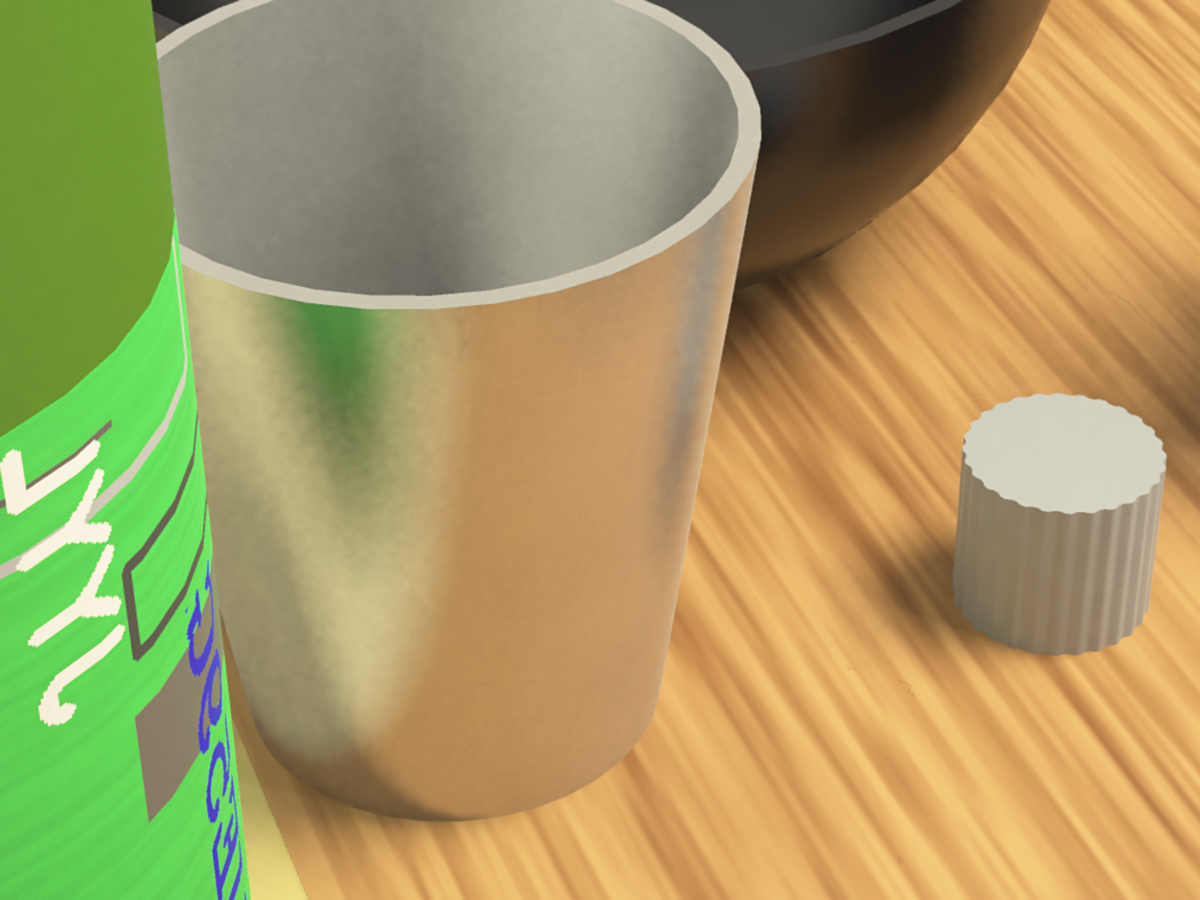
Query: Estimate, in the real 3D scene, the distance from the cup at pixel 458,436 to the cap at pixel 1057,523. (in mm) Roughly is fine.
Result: About 111 millimetres.
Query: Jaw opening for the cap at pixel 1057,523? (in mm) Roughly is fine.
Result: About 31 millimetres.
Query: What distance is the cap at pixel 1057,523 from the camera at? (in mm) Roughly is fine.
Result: About 465 millimetres.
